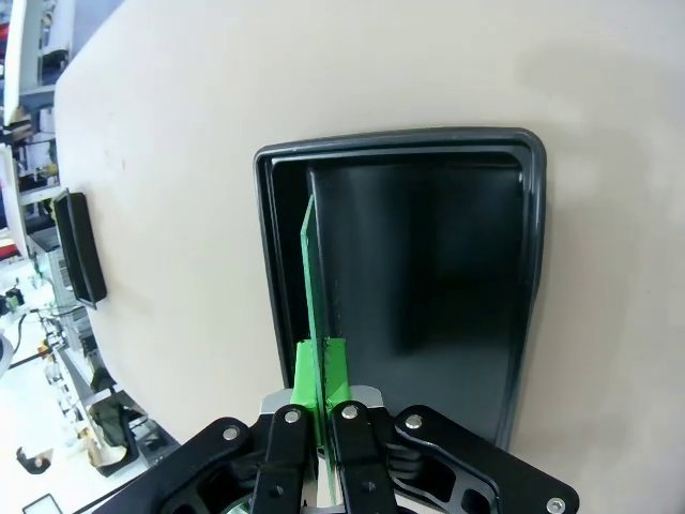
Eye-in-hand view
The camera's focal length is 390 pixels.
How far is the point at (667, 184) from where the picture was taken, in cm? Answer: 10.7 centimeters
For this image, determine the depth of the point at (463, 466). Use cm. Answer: 8.2 centimeters
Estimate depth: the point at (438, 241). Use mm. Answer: 174 millimeters
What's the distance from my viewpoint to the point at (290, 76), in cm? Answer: 20.1 centimeters
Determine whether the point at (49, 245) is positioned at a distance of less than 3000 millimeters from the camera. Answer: yes
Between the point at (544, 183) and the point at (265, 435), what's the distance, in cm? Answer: 11.5 centimeters
